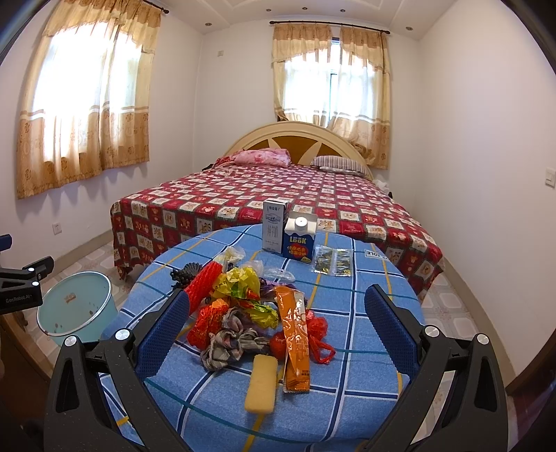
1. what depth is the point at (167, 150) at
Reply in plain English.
Around 2.37 meters.
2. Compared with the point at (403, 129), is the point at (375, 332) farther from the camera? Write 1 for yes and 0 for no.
0
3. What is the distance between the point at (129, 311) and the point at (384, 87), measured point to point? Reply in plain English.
~3.06 meters
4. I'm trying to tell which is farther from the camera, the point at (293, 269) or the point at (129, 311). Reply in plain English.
the point at (293, 269)
